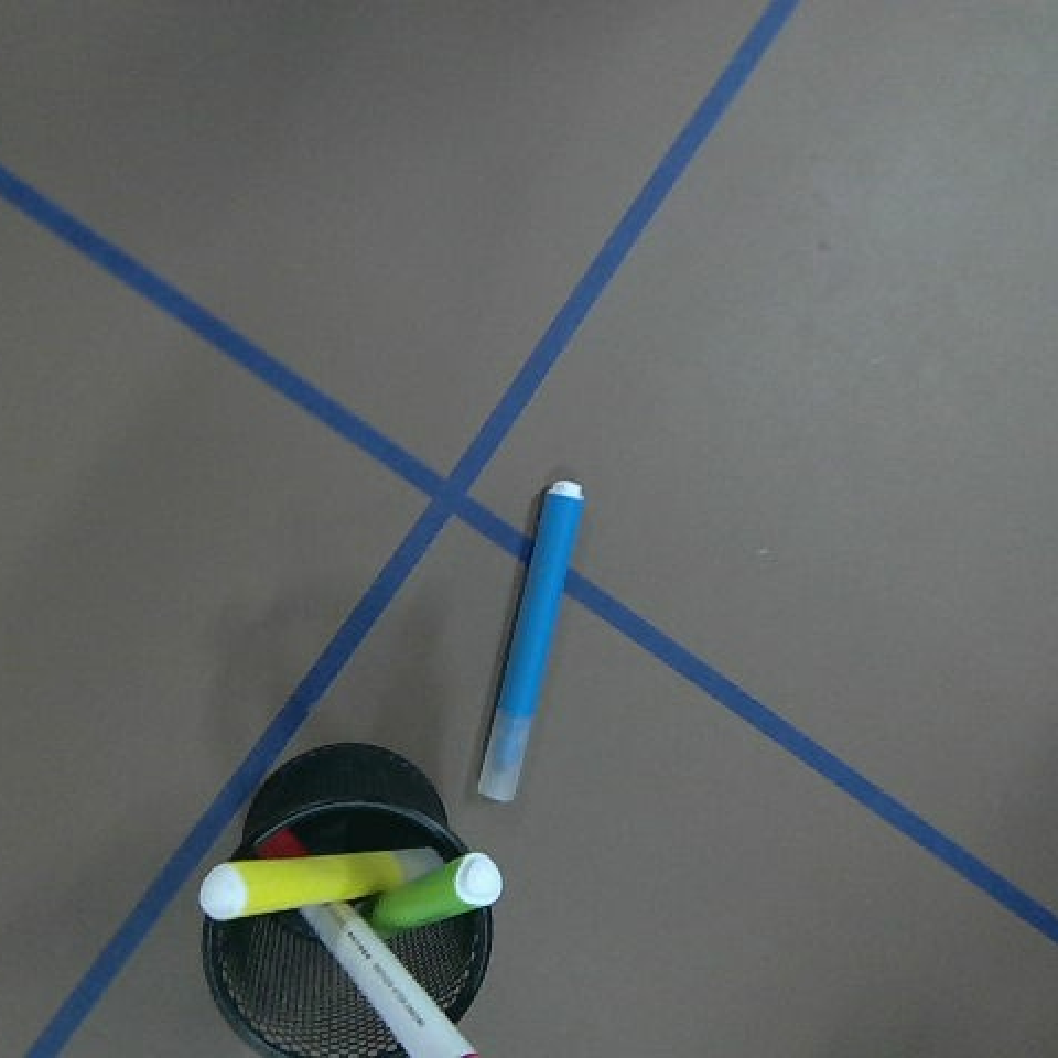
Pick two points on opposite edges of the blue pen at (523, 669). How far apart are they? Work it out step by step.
Physical size ≈ 13.3 cm
Edge pixels: (494, 799), (567, 481)
Size in the image = √((567 − 494)² + (799 − 481)²) = 326 px
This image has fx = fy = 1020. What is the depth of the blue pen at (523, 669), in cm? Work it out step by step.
Depth = focal length × physical size / size in the image = 1020 × 13.3 / 326 = 41.6 cm
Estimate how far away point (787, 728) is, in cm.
44.7
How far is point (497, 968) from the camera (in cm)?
42.6
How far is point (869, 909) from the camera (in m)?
0.45
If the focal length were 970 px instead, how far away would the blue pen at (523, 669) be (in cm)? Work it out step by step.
Depth = focal length × physical size / size in the image = 970 × 13.3 / 326 = 39.6 cm
